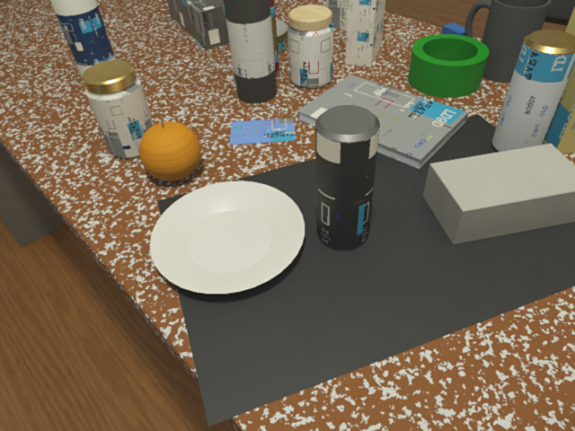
Relative to the spot at 482,324, the book near 398,116 is further back by 208 mm.
The z-distance from the camera to the box near 501,192 is 421 mm.
The mug near 507,32 lies at roughly 611 mm from the camera.
